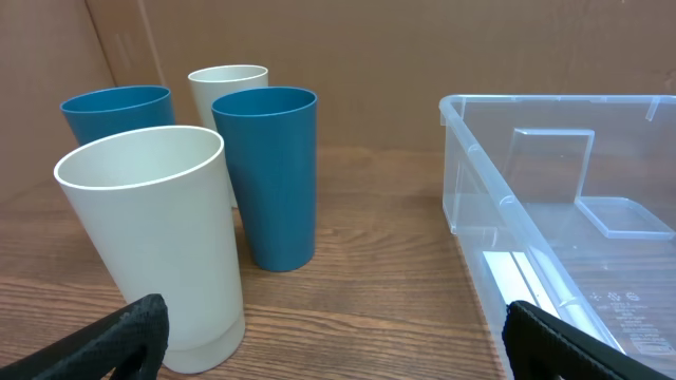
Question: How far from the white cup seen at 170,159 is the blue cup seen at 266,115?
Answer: About 76 mm.

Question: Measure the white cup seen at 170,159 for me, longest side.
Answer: Probably 174 mm.

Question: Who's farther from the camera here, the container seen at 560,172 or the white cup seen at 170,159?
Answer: It's the container.

